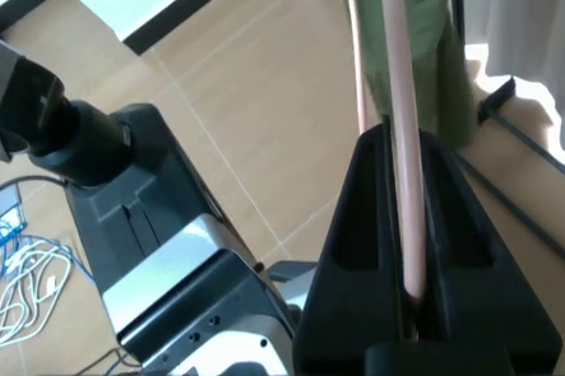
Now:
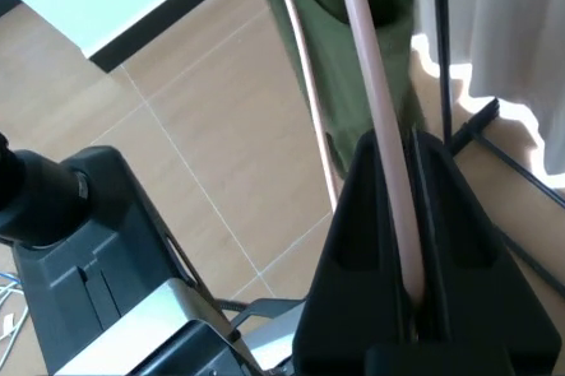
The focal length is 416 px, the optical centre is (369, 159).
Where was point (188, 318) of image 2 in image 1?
[218, 246]
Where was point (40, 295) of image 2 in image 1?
[90, 228]
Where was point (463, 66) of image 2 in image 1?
[480, 47]
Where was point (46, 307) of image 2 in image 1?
[96, 238]
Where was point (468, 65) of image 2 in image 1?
[485, 45]
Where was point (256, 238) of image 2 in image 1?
[278, 211]
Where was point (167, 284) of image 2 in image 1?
[200, 218]
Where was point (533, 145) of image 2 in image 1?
[549, 123]
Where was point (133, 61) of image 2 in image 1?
[163, 44]
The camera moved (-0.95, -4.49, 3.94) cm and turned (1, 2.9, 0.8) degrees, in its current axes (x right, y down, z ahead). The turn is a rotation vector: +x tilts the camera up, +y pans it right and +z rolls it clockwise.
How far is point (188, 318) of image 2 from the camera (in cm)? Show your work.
In image 1: (218, 246)
Lens distortion: small
With the camera's turn undone = (218, 246) rotated by (-1, -2.9, -0.8) degrees = (194, 258)
Parallax in y = 258 − 318 = -60 px
Pixels from centre = 258 − 159 = 99 px
Depth = (focal length × move down − pixels from centre × move ahead) ÷ parallax = (416 × (-4.49) − 99 × 3.94) ÷ (-60) = (-1867.84 − 390.06) ÷ (-60) = -2257.9 ÷ (-60) = 37.6 cm
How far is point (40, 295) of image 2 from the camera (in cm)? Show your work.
In image 1: (90, 228)
Lens distortion: too large to triangulate
Depth by eye ≈ 41.5 cm
